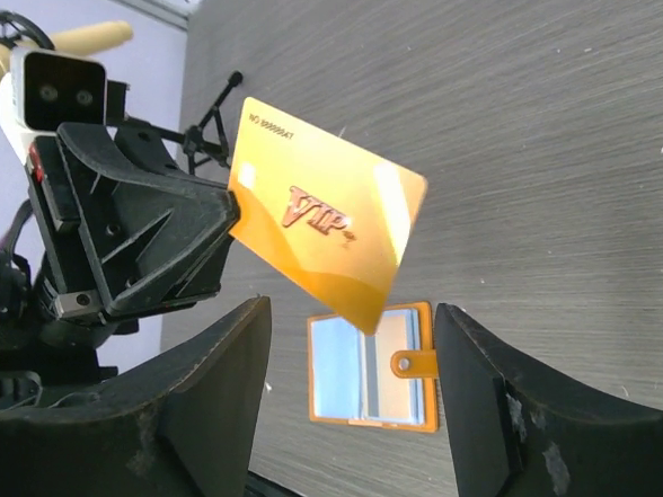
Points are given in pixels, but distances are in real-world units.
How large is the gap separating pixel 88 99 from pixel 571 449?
303mm

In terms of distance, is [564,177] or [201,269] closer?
[201,269]

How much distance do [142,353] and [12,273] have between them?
589 mm

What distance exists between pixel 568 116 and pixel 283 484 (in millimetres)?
448

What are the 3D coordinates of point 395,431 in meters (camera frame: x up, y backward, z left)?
(-0.157, -0.412, -0.055)

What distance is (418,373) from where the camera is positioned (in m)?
0.366

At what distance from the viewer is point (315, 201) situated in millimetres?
164

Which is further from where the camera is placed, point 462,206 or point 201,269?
point 462,206

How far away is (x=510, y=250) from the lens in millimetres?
351

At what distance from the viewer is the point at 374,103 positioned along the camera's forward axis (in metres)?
0.482

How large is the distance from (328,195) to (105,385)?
9.4cm

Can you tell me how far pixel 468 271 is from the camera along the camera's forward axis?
37.6 cm

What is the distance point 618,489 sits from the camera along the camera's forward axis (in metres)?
0.049

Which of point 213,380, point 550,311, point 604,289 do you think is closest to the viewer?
point 213,380

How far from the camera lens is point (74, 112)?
281 millimetres

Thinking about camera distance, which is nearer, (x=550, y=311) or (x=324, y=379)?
(x=550, y=311)

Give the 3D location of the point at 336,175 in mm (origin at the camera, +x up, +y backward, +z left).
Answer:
(23, -157, -2)

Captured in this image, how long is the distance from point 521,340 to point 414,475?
0.148 m

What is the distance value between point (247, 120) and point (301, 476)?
0.423 metres

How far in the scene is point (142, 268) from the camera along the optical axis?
22.9cm

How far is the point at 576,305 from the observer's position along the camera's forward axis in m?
0.309

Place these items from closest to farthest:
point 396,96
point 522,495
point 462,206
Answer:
point 522,495
point 462,206
point 396,96

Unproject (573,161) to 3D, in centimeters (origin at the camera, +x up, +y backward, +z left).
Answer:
(5.9, -32.3, -16.5)
